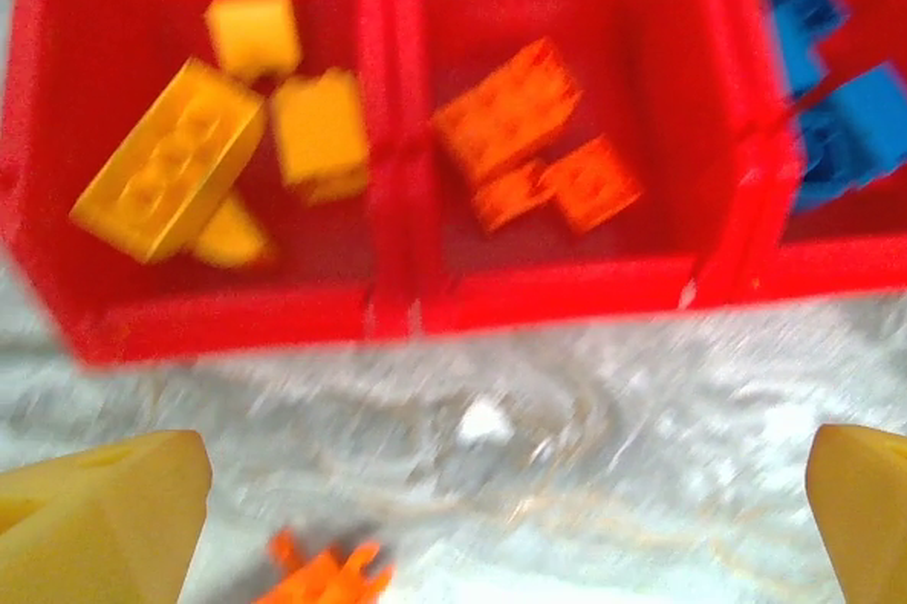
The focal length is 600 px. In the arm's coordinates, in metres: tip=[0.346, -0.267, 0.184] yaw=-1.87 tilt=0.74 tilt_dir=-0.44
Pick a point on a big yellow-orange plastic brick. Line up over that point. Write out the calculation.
Big yellow-orange plastic brick: at (170, 162)
Going straight down, the gripper lands at: (456, 434)
Gap right in the picture ≈ -0.105 m
Gap up in the picture ≈ 0.091 m
Picture right, in the arm's axes = (cos(yaw), sin(yaw)) = (cos(-1.87), sin(-1.87)) = (-0.295, -0.956)
Picture up, in the arm's axes = (-sin(yaw), cos(yaw)) = (0.956, -0.295)
Move = gap right · picture right + gap up · picture up = -0.105 · (-0.295, -0.956) + 0.091 · (0.956, -0.295) = (0.118, 0.074) m
New position = tip + move = (0.346, -0.267) + (0.118, 0.074) = (0.464, -0.193) m
Length of the move = √(0.118² + 0.074²) = 0.139 m
Lined up to begin with (within 0.02 m)? 0.139 ≥ 0.02, so no
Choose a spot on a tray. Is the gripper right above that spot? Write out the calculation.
Tray: at (231, 320)
Going straight down, the gripper lands at: (456, 434)
Gap right in the picture ≈ -0.081 m
Gap up in the picture ≈ 0.039 m
Picture right, in the arm's axes = (cos(yaw), sin(yaw)) = (cos(-1.87), sin(-1.87)) = (-0.295, -0.956)
Picture up, in the arm's axes = (-sin(yaw), cos(yaw)) = (0.956, -0.295)
Move = gap right · picture right + gap up · picture up = -0.081 · (-0.295, -0.956) + 0.039 · (0.956, -0.295) = (0.061, 0.066) m
New position = tip + move = (0.346, -0.267) + (0.061, 0.066) = (0.407, -0.201) m
Length of the move = √(0.061² + 0.066²) = 0.090 m
Lined up (within 0.02 m)? 0.090 ≥ 0.02, so no
